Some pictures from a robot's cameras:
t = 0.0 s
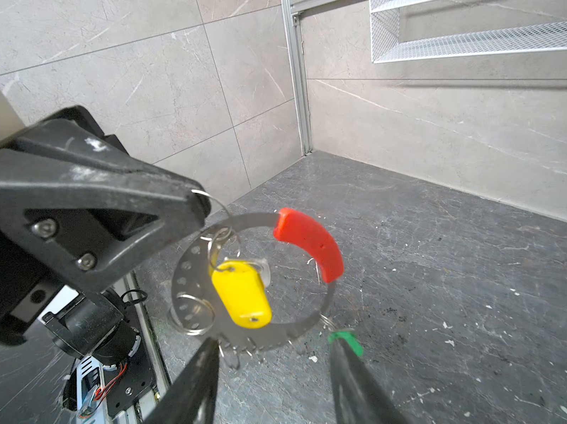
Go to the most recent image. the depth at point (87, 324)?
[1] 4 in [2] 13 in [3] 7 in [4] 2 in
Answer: 2
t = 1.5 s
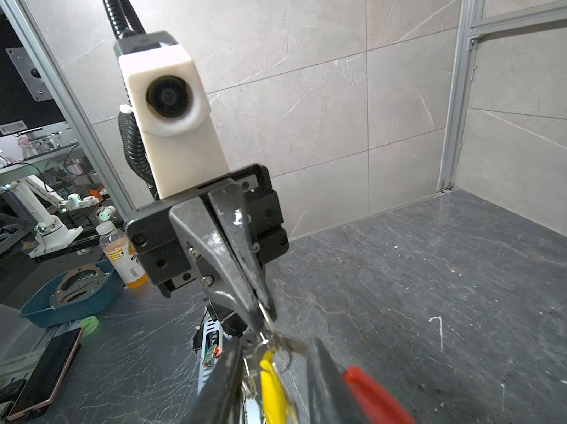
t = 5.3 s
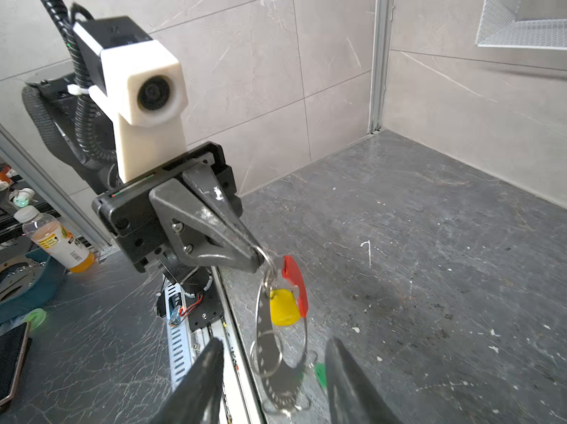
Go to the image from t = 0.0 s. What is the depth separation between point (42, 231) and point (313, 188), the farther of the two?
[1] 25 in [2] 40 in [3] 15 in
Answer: 1
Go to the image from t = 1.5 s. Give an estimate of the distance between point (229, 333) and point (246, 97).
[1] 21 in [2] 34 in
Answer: 1
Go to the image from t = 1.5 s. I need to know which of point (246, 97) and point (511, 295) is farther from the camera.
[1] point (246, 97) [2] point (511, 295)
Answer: 1
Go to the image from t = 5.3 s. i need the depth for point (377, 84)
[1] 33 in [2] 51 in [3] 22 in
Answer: 1
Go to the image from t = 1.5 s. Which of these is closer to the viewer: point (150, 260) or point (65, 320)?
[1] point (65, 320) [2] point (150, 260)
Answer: 2
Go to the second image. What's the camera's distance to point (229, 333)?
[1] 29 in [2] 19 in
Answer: 2
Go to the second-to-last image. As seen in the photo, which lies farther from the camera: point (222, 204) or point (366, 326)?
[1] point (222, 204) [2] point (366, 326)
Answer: 2
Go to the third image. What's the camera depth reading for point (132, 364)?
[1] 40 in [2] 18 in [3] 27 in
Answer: 2
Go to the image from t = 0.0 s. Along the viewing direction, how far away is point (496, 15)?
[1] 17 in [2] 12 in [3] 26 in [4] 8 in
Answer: 1
